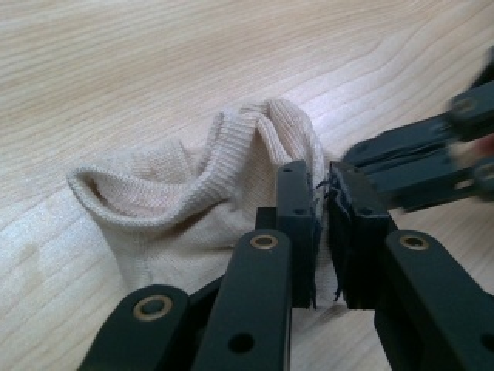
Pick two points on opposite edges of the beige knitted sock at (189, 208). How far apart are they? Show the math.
True size ≈ 6.7 cm
Edges: (107, 240), (324, 158)
Size in the image = √((324 - 107)² + (240 - 158)²) = 232 px
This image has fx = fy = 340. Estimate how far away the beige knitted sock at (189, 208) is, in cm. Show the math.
Depth = focal length × true size / size in the image = 340 × 6.7 / 232 = 9.8 cm
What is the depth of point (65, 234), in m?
0.120
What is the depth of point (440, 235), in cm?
15.9
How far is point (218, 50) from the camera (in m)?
0.155
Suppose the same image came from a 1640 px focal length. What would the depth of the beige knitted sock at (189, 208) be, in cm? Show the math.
Depth = focal length × true size / size in the image = 1640 × 6.7 / 232 = 47.4 cm
